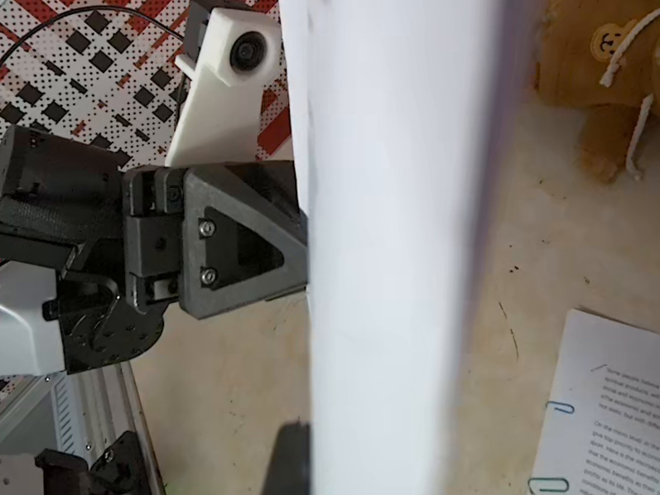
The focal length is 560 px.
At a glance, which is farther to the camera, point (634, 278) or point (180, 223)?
point (634, 278)

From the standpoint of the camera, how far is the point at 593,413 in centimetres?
45.1

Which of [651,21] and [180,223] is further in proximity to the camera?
[651,21]

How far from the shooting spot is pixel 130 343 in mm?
378

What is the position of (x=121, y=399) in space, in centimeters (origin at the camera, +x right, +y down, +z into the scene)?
(-26.0, 17.0, 71.6)

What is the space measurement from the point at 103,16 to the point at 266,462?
481 mm

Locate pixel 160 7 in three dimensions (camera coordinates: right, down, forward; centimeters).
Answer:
(-20.4, -26.8, 62.4)

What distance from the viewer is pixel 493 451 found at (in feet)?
1.567

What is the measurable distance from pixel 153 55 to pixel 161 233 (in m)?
0.460

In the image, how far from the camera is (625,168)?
50.4cm

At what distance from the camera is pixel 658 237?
47.1 cm

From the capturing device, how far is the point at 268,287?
9.71 inches

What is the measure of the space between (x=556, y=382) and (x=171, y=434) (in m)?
0.415

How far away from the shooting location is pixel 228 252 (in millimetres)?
263

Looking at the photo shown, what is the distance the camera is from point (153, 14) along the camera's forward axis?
0.624 meters

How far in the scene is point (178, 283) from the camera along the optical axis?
10.99 inches

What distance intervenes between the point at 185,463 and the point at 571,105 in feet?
1.698

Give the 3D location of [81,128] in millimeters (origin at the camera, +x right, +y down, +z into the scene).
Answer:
(-309, -139, 664)

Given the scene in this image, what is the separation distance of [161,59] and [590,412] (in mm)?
565

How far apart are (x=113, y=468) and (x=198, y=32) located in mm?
544
